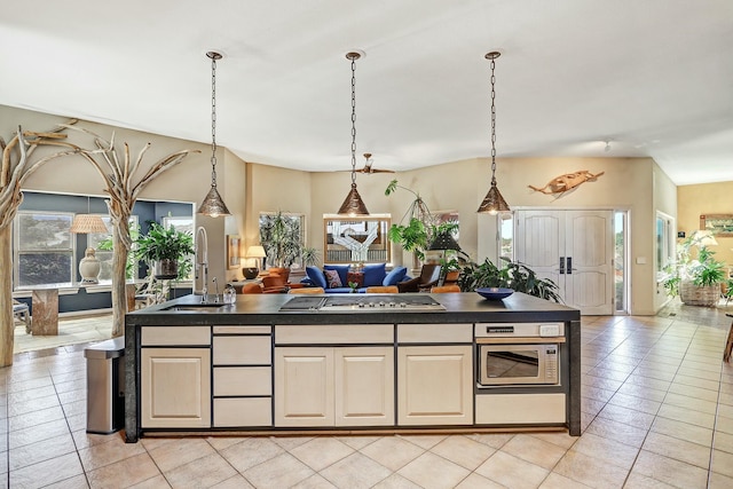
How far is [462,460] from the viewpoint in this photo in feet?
7.89

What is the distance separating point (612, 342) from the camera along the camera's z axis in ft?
16.9

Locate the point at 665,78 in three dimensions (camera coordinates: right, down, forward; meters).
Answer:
(2.89, -1.60, 3.74)

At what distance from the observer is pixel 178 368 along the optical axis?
8.68ft

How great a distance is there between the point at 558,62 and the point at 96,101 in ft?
16.1

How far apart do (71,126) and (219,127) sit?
72.2 inches

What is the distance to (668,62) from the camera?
3.41 m

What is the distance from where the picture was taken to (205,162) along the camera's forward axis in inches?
250

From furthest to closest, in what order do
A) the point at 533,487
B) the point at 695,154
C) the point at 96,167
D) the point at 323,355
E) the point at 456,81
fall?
the point at 695,154 > the point at 96,167 > the point at 456,81 > the point at 323,355 > the point at 533,487

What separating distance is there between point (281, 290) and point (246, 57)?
11.6 feet

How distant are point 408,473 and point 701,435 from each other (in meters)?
2.14

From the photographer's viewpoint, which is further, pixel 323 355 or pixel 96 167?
pixel 96 167

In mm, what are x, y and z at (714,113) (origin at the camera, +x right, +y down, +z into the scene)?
(4205, -1579, 4691)

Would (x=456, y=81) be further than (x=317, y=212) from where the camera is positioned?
No

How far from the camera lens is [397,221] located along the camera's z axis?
27.5 ft

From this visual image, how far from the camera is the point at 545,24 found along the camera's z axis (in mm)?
2838

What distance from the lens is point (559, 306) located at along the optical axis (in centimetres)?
284

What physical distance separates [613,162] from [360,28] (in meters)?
5.94

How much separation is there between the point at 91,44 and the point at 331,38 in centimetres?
196

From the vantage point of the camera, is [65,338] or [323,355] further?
[65,338]

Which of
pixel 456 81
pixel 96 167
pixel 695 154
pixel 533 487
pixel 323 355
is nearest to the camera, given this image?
pixel 533 487

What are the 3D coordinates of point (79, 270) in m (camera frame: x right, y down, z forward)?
(-5.04, 0.46, 6.81)

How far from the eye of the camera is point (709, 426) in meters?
2.85
